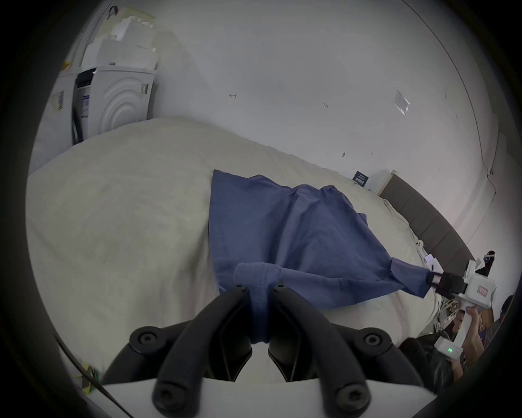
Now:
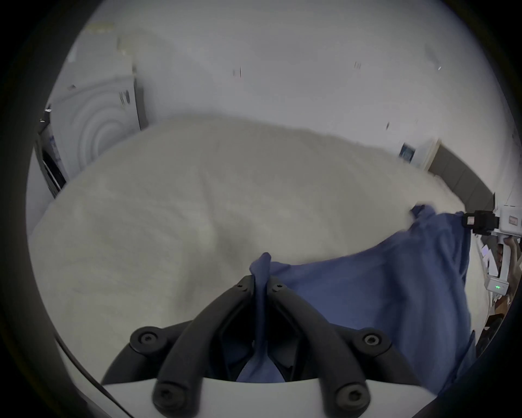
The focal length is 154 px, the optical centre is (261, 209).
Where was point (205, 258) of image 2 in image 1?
[199, 183]
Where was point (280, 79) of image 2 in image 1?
[263, 106]
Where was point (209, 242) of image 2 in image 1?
[202, 179]
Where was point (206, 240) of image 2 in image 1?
[200, 178]
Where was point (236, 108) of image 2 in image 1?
[225, 122]
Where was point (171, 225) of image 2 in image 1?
[183, 170]
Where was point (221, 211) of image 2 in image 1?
[209, 171]
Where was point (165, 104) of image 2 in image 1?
[171, 104]
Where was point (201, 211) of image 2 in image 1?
[199, 169]
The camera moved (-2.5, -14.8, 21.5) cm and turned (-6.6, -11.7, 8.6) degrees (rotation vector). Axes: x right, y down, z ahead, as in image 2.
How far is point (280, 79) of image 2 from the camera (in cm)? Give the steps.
Match in image 1: (263, 106)
Lens distortion: too large to triangulate
Depth by eye ≈ 61.9 cm
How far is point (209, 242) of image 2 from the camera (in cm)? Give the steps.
Match in image 1: (202, 179)
Lens distortion: small
With the camera's turn undone = (202, 179) rotated by (6.6, 11.7, -8.6) degrees = (230, 169)
Disparity in y = 169 - 242 = -73 px
Pixels from centre = 169 - 209 = -40 px
Depth = (focal length × move down - pixels from centre × move ahead) / disparity = (154 × (-14.8) - (-40) × 21.5) / (-73) = (-2279.2 - (-860)) / (-73) = -1419.2 / (-73) = 19.4 cm
